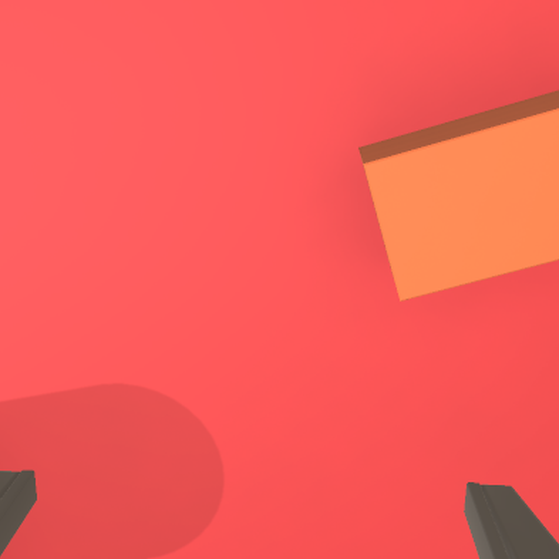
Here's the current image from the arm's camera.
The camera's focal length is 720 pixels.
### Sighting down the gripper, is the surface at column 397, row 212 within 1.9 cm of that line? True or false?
False.

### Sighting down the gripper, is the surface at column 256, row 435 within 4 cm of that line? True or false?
False.

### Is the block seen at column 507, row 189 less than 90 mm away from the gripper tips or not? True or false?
False.

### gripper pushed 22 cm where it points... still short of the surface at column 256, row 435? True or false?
False.

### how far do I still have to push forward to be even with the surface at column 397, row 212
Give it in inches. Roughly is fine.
5

